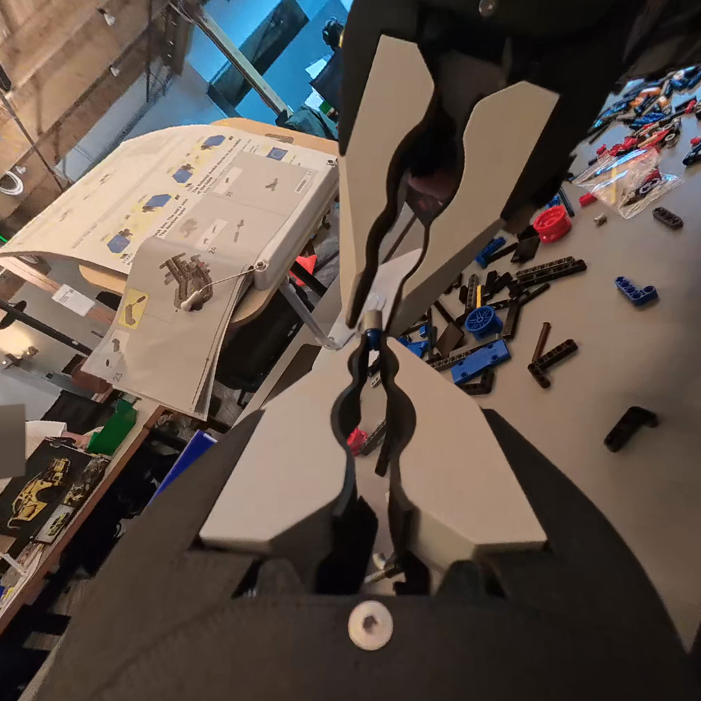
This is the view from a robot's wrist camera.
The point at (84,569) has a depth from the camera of 1870 mm.
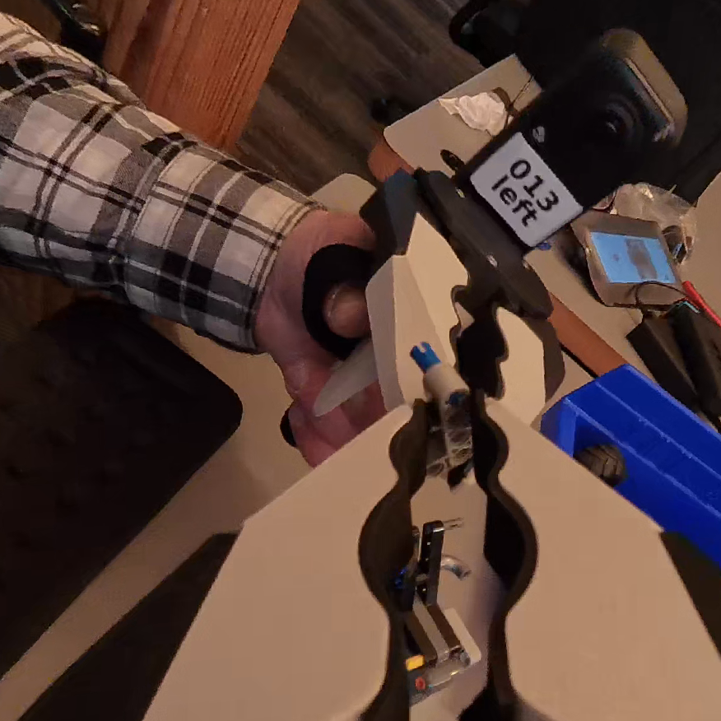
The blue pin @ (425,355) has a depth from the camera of 163 mm.
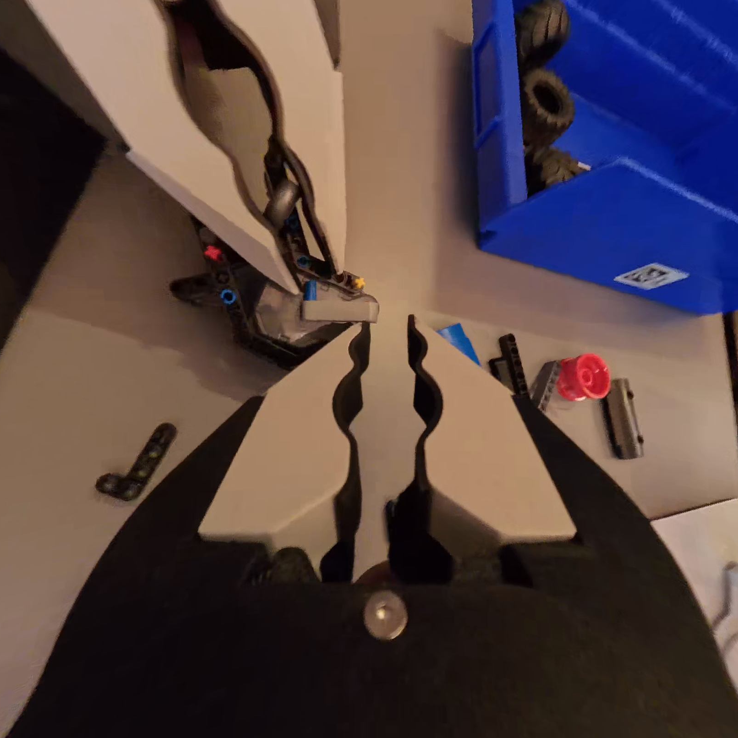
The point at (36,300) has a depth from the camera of 156 mm.
